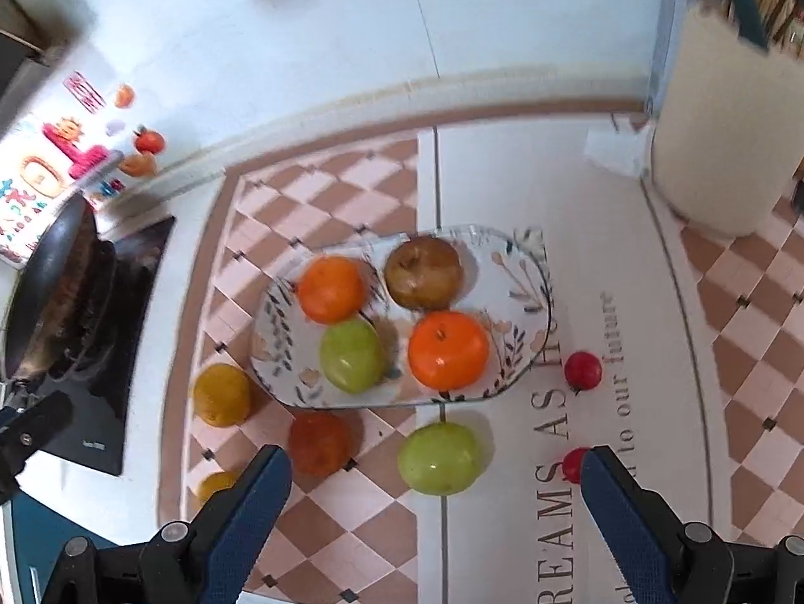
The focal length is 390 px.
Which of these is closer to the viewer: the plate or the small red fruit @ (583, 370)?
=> The small red fruit
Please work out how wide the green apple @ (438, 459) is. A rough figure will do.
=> 6 centimeters
